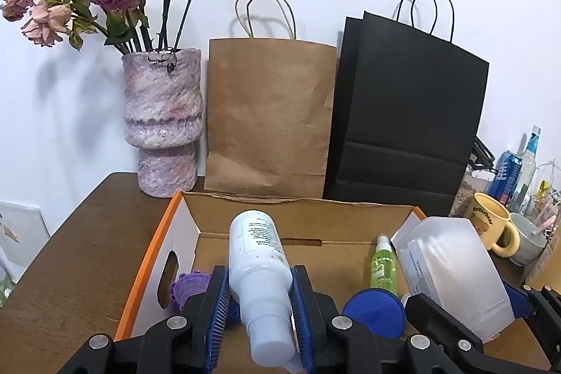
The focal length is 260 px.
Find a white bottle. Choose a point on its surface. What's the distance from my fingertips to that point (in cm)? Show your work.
Where the fingertips would meet: pixel (258, 272), depth ≈ 13.1 cm
White bottle: pixel (259, 268), depth ≈ 10.5 cm
Ahead = object depth − fingertip depth = 10.5 − 13.1 = -2.6 cm
Right of the fingertips ≈ 0.1 cm
Down from the fingertips ≈ -0.9 cm
Straight-line distance = √(ahead² + right² + down²) = √((-2.6)² + 0.1² + (-0.9)²) = 2.8 cm
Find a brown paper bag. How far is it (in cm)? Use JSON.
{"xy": [271, 90], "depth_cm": 37.6}
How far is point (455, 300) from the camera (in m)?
0.105
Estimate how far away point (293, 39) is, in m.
0.373
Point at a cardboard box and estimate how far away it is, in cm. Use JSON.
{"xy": [328, 237], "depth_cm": 35.3}
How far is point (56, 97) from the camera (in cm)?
42.6
